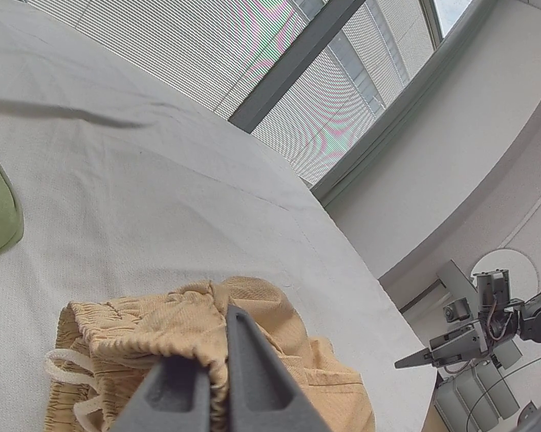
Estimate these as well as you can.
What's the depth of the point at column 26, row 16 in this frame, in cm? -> 42.3 centimeters or so.
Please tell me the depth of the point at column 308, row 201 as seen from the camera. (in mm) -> Estimated at 1307 millimeters.
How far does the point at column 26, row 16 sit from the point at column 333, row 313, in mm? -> About 1192 millimeters apart.
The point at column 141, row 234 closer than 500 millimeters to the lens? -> yes
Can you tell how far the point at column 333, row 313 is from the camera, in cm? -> It's about 62.5 centimeters away.
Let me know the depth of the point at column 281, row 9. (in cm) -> Depth: 112.7 centimeters.
